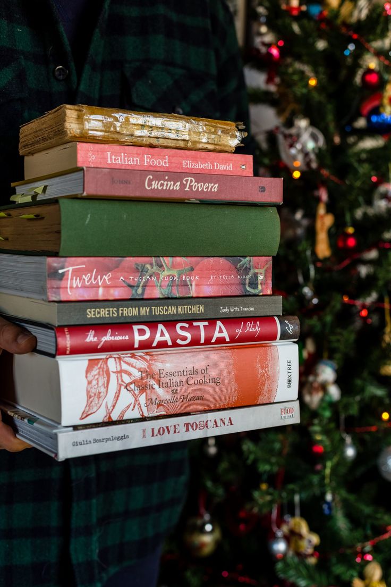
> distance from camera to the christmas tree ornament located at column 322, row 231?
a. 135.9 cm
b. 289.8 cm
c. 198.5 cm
a.
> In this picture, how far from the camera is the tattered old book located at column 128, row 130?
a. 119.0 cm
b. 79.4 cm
b.
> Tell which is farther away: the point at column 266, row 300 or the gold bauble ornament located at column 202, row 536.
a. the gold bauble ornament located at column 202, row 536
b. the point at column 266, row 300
a.
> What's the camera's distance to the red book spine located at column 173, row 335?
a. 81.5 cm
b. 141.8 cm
a.
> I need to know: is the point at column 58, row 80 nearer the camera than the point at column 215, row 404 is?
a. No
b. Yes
a.
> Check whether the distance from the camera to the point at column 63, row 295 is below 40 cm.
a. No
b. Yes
a.
